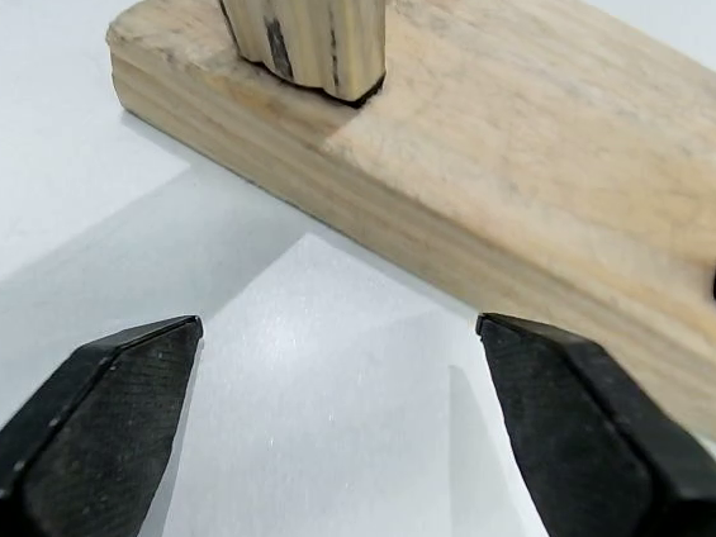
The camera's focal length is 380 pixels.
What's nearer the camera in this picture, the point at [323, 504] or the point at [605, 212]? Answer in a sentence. From the camera's viewpoint, the closer of the point at [323, 504] and the point at [605, 212] is the point at [323, 504].
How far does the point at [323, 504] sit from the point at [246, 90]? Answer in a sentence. Taking depth into account, the point at [246, 90] and the point at [323, 504] are 4.4 inches apart.
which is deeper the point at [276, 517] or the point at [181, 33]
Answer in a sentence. Of the two, the point at [276, 517] and the point at [181, 33], the farther is the point at [181, 33].
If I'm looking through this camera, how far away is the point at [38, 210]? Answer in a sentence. Relative to the camera, the point at [38, 210] sits at a depth of 4.5 inches.
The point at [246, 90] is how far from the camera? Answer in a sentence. The point at [246, 90] lies at roughly 4.4 inches from the camera.
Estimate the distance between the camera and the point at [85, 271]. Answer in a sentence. The camera is separated from the point at [85, 271] by 4.2 inches.
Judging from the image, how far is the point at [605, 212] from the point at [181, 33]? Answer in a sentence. The vector from the point at [605, 212] to the point at [181, 33] has a length of 5.3 inches.
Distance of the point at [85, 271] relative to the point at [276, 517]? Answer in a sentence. Going straight from the point at [276, 517] to the point at [85, 271] covers 3.3 inches.
